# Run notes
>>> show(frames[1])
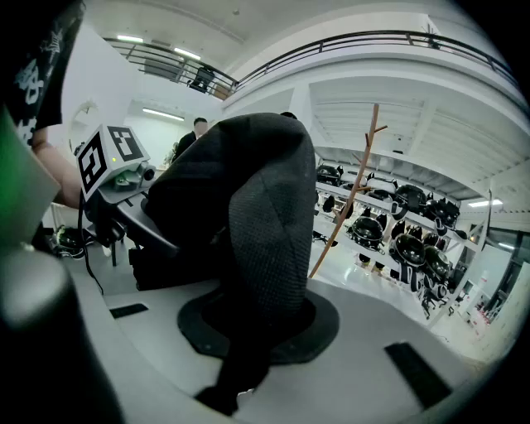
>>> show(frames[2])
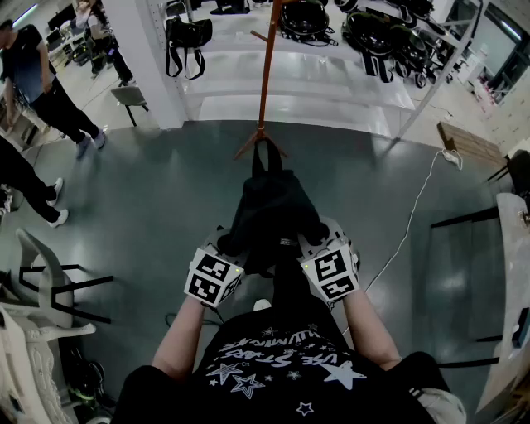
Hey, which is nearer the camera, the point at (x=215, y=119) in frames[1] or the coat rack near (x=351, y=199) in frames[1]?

the coat rack near (x=351, y=199) in frames[1]

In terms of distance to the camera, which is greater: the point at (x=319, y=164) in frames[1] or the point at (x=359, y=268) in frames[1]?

the point at (x=319, y=164) in frames[1]

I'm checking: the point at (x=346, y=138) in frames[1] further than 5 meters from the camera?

nope

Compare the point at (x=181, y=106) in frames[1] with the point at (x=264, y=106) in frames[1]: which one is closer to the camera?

the point at (x=264, y=106) in frames[1]

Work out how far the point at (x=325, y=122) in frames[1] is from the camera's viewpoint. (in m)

approximately 2.29 meters

